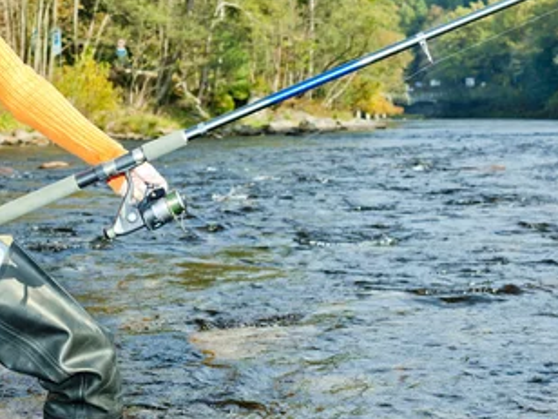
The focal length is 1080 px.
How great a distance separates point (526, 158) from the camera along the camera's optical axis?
2675cm

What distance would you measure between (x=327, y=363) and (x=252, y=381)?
0.56m

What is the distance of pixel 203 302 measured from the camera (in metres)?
7.81

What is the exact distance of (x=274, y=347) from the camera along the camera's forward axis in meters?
6.45

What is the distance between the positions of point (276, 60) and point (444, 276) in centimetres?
5402

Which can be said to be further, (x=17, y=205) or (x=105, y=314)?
(x=105, y=314)

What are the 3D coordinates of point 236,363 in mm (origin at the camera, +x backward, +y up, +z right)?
(-6041, -856, -239)

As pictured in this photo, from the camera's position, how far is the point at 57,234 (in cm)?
1155

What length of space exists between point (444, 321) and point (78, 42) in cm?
4107

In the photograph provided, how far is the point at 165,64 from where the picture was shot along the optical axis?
1985 inches

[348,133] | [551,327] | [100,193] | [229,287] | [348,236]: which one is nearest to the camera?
[551,327]

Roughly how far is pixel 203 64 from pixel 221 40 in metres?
2.37

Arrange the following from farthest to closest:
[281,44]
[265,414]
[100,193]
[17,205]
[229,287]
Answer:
[281,44] → [100,193] → [229,287] → [265,414] → [17,205]

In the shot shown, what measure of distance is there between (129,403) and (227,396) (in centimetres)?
50

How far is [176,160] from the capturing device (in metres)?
24.6

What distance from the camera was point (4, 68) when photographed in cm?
412

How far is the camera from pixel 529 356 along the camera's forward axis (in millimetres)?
6235

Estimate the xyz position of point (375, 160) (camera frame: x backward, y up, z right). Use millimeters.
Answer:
(-26293, 1192, 2343)

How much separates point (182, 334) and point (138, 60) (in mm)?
43650

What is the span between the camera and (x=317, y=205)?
1508 centimetres

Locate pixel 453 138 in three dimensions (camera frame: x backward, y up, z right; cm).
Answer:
(-3970, 259, 636)

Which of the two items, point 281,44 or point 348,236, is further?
point 281,44

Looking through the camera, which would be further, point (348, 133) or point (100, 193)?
point (348, 133)
